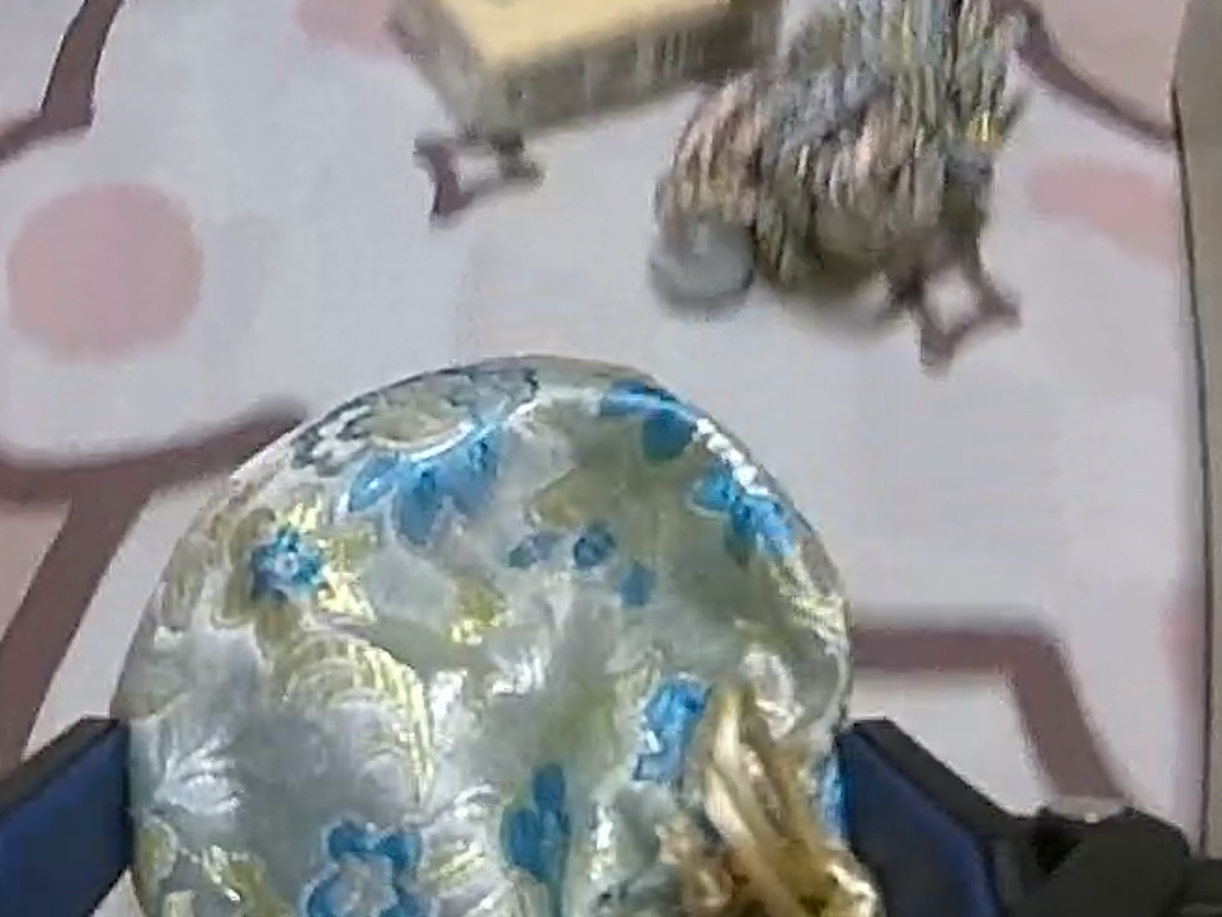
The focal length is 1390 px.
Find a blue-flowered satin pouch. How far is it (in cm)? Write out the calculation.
Position in the image: (430, 657)
Opposite edges: (121, 685), (833, 757)
Apparent span = √((833 − 121)² + (757 − 685)²) = 716 px
Real span ≈ 6.9 cm
Depth = focal length × real span / apparent span = 1390 × 6.9 / 716 = 13.4 cm
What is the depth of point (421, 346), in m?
0.254
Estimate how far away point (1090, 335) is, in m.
0.249
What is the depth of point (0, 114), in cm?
29.8
